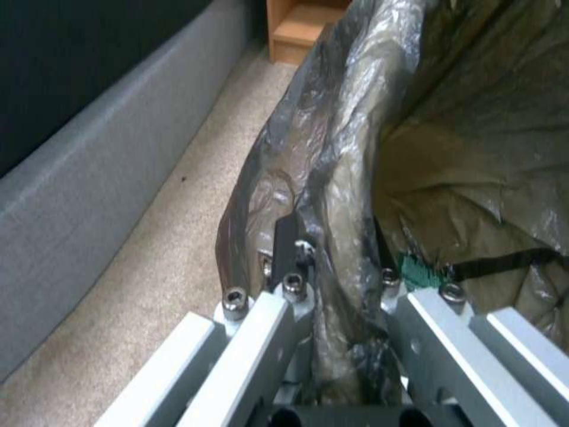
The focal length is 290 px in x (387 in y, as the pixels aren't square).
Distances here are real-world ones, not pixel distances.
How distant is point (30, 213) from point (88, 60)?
0.18 meters

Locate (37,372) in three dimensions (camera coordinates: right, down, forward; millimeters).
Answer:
(-362, 171, 416)

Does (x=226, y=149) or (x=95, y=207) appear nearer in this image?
(x=95, y=207)

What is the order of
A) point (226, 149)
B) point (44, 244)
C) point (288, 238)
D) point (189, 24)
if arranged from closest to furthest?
point (288, 238)
point (44, 244)
point (189, 24)
point (226, 149)

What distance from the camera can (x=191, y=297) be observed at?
18.77 inches

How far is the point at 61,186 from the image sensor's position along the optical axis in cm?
39.1

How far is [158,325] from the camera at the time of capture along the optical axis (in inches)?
17.76

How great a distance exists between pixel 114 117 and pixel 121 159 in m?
0.06

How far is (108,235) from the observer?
491 mm

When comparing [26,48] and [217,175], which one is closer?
[26,48]

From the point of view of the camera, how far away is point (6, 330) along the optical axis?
0.38 metres

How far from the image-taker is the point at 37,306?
1.340 ft

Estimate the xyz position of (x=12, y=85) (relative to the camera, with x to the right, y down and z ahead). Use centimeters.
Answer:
(-32.2, -11.7, 33.6)

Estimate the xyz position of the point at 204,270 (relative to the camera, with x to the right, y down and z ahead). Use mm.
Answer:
(-139, 70, 501)

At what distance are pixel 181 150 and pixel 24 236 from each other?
0.33m

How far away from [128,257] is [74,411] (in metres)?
0.19

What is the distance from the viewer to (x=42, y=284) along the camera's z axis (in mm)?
406

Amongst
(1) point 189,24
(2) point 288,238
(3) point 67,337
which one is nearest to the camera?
(2) point 288,238

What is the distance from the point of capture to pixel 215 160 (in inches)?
25.49

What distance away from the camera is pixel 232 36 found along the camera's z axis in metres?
0.76

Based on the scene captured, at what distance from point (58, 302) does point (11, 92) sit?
23.4cm

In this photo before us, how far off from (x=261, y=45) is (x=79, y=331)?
77.3cm
